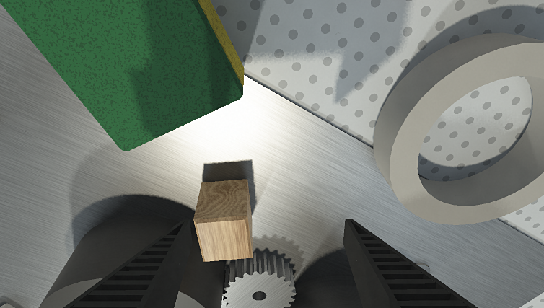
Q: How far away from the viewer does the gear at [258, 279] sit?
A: about 0.215 meters
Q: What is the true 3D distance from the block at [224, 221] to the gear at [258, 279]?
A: about 0.077 meters
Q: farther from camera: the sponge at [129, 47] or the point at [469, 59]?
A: the point at [469, 59]
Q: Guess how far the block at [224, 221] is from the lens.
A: about 0.160 meters
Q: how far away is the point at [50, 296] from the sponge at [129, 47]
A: about 0.143 meters
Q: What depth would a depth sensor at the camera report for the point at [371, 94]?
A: about 0.170 meters
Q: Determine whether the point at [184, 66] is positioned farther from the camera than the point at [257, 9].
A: no
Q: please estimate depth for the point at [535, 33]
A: about 0.160 meters
